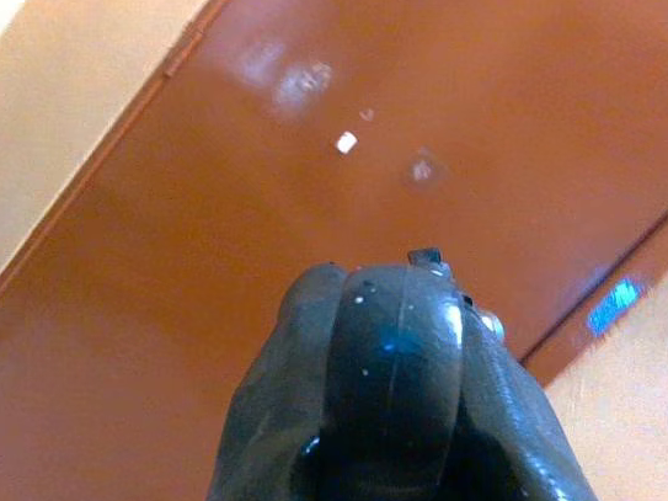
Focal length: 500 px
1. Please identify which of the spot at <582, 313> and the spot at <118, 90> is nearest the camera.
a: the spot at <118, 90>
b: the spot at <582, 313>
b: the spot at <582, 313>
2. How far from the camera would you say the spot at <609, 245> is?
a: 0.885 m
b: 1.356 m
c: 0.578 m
c: 0.578 m
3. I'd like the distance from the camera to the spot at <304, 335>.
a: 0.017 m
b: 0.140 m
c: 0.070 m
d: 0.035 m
c: 0.070 m
